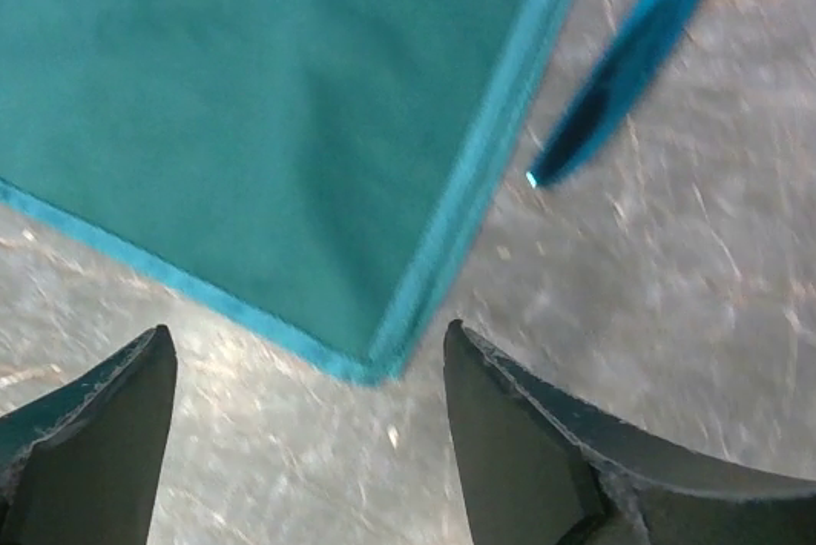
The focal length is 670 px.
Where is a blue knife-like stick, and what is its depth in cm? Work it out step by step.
Location: (623, 72)
Edges: (627, 19), (670, 50)
Span in the image = √((670 - 627)² + (50 - 19)²) = 53 px
True span ≈ 1.6 cm
Distance from the camera = focal length × true span / span in the image = 670 × 1.6 / 53 = 20.2 cm
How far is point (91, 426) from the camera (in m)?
0.093
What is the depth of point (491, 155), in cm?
22.0
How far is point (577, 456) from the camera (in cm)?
7.8
